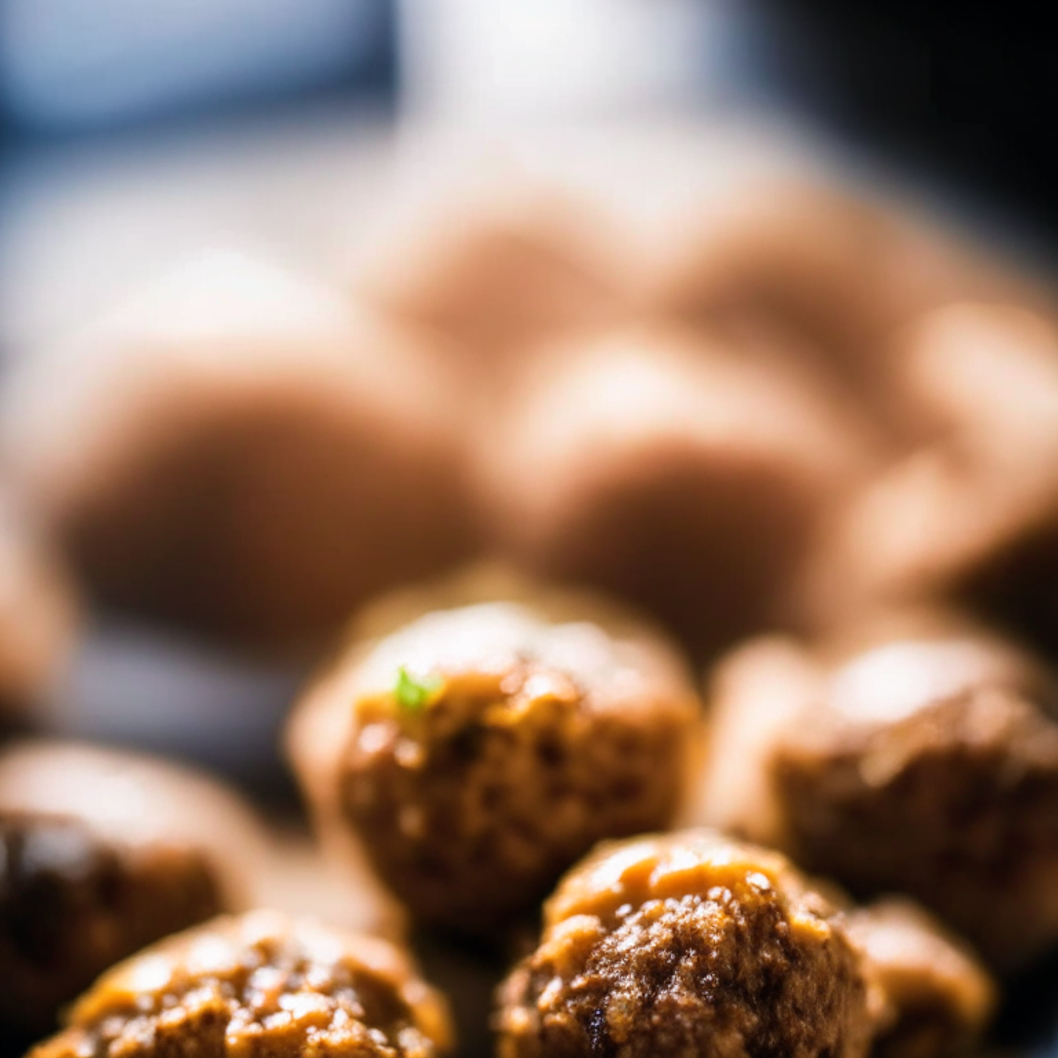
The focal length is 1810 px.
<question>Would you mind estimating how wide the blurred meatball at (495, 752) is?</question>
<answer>3.8 cm</answer>
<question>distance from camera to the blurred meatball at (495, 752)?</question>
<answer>16.8 cm</answer>
